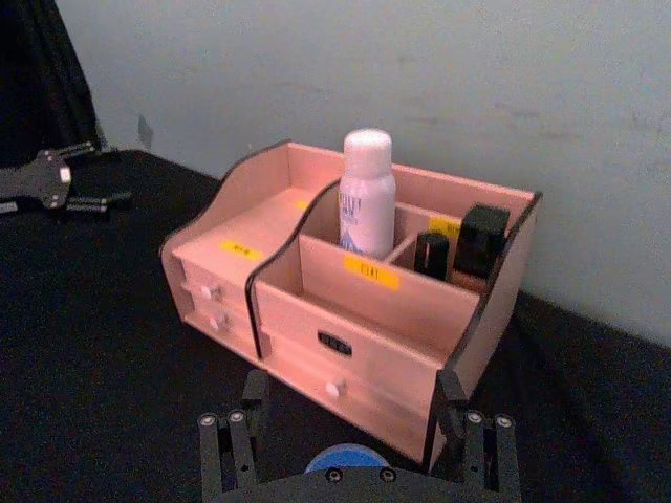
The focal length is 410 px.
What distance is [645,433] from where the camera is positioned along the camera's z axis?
0.30 metres

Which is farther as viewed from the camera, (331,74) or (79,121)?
(79,121)

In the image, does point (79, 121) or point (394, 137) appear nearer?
point (394, 137)

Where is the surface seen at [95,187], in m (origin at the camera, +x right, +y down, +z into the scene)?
(-0.426, -0.116, 0.737)

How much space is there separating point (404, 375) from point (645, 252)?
10.34 inches

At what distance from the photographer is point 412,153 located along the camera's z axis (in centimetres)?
47.0

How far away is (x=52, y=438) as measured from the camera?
1.047ft

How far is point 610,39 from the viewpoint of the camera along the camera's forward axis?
31.2cm

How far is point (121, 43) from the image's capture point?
75.7 cm

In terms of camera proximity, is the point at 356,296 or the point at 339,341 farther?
the point at 356,296

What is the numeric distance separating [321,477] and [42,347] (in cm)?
41.6

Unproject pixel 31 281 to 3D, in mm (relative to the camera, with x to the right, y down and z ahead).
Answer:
(-366, 36, 498)

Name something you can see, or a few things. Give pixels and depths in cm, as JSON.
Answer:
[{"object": "slimmer dark tube", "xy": [430, 255], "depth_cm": 30.9}]

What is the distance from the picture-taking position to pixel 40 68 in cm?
84.7

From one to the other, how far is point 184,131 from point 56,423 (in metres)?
0.56

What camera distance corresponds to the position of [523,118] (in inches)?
14.84

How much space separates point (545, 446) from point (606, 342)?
0.453ft

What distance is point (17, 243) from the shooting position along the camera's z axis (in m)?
0.57
